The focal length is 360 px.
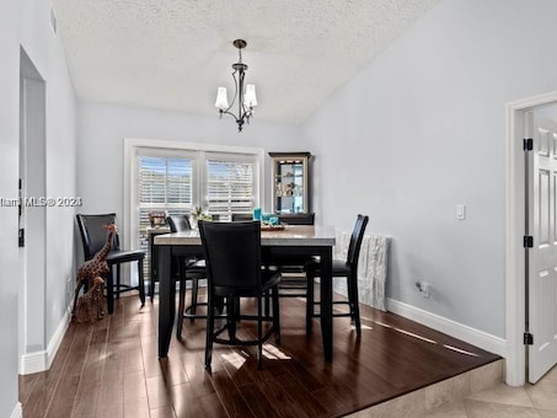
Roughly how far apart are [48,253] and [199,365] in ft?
4.26

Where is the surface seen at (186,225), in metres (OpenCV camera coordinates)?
(-1.02, 0.18, 4.24)

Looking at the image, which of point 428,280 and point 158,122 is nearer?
point 428,280

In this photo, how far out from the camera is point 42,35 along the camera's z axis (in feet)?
8.33

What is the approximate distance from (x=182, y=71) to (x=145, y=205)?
1827mm

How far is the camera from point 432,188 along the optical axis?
124 inches

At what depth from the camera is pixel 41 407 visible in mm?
2148

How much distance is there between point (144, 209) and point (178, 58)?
6.72 feet

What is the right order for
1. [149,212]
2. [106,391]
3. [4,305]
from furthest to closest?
[149,212]
[106,391]
[4,305]

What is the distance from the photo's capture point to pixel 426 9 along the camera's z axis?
316cm

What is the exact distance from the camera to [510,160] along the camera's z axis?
243 centimetres

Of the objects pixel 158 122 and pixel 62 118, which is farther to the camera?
pixel 158 122

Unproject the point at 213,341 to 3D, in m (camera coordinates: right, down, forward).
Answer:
(-0.43, 0.90, 2.56)

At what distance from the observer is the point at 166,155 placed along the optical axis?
5051 millimetres

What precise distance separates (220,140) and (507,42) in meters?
3.76

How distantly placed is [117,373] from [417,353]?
2114 millimetres

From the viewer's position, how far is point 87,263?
357 centimetres

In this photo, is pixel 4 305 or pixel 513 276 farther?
pixel 513 276

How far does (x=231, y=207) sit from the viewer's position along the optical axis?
5.42m

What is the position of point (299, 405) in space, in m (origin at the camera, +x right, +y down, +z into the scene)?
(0.13, 1.09, 2.04)

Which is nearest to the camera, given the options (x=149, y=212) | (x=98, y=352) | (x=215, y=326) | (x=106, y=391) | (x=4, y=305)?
(x=4, y=305)

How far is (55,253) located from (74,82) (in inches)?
85.8

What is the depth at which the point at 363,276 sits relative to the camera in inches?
156
